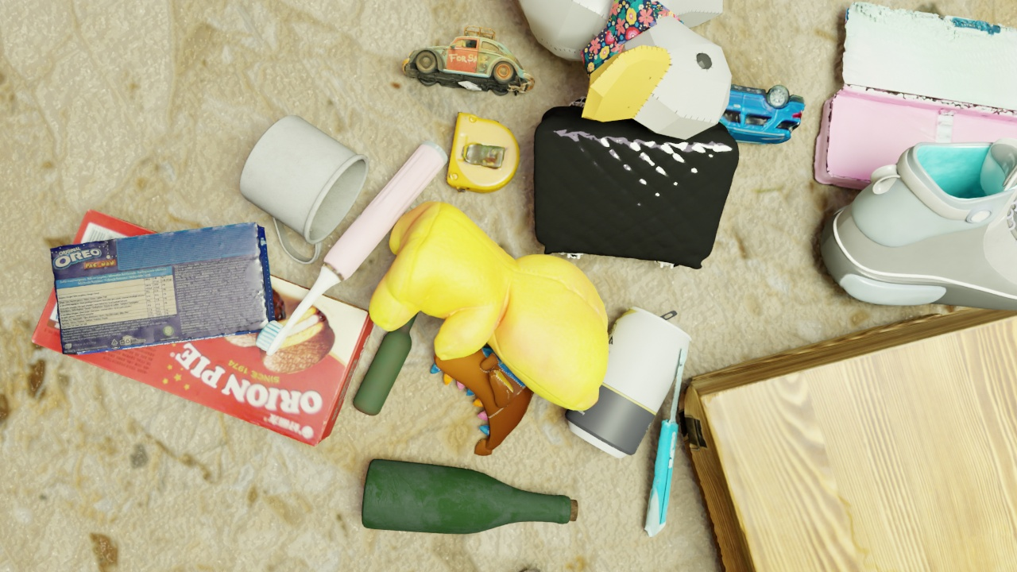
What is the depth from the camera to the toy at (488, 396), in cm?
61.2
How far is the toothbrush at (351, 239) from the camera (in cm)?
57.3
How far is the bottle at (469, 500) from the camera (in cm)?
59.7
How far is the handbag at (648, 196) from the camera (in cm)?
60.2
